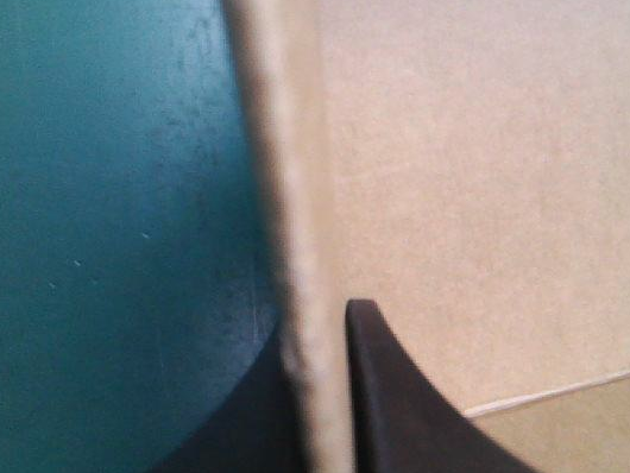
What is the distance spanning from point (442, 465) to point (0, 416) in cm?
25.0

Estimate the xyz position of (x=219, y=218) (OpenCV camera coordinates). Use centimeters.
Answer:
(-4.3, -0.8, 26.4)

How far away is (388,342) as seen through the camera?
0.097m

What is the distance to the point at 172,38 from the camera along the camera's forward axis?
252mm

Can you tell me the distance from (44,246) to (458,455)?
0.229 metres

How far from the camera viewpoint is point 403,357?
93 millimetres

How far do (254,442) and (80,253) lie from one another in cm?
20.8

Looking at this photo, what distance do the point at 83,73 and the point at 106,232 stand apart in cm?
6.9

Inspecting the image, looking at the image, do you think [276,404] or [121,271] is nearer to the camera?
[276,404]

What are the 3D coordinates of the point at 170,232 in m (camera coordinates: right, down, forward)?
(-0.064, -0.002, 0.262)

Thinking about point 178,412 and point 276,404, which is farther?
point 178,412

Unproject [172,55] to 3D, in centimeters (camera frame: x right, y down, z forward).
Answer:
(-6.2, -7.9, 25.3)

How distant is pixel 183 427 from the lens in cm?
27.2

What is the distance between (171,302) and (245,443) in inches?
7.90

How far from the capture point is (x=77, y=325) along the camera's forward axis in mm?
262

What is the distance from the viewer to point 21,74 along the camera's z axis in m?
0.246

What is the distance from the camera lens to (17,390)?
0.262m

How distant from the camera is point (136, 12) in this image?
0.818 feet

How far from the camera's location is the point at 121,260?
261 mm

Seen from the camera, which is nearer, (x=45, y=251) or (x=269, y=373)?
(x=269, y=373)

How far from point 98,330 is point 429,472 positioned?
0.225 m
